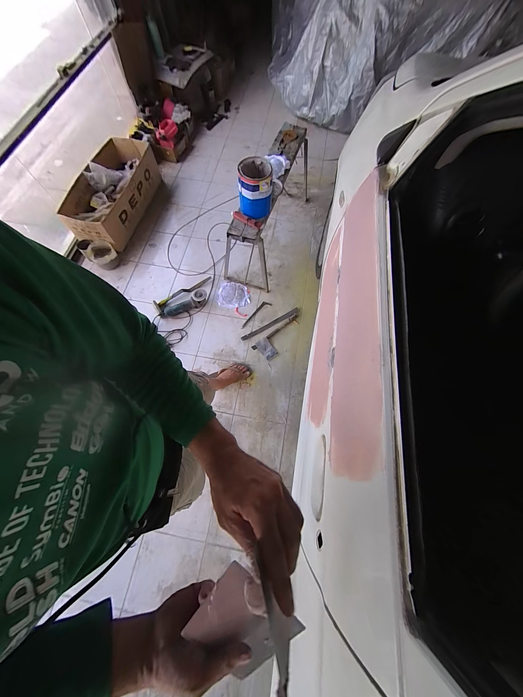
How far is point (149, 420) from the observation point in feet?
1.297

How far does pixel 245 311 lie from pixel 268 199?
66.6 cm

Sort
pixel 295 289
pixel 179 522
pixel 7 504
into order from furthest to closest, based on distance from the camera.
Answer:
pixel 295 289 → pixel 179 522 → pixel 7 504

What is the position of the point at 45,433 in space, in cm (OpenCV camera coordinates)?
(-17.7, 7.0, 19.4)

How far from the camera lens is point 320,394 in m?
1.115

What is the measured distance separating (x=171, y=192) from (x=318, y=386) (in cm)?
214.7

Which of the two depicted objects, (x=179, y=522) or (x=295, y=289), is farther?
(x=295, y=289)

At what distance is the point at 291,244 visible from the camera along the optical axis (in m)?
1.874

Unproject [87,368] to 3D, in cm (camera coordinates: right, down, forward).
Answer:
(-17.2, 2.0, 23.3)

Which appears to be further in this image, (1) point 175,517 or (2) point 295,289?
(2) point 295,289

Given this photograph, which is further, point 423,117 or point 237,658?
point 423,117

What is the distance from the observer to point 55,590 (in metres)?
0.219

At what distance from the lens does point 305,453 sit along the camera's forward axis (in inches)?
28.71

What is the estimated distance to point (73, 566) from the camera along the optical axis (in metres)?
0.240

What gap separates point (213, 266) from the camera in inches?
68.94

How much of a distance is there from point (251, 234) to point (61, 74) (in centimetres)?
187.9

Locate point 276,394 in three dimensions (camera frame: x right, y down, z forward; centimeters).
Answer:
(9.0, 27.9, 141.5)

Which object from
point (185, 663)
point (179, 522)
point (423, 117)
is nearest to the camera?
point (185, 663)

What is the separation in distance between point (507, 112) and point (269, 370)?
4.097ft

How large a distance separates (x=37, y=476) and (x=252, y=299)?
60.38 inches

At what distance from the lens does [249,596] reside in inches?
11.40

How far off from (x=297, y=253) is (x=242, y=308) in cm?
65.3

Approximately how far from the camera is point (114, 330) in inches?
10.55
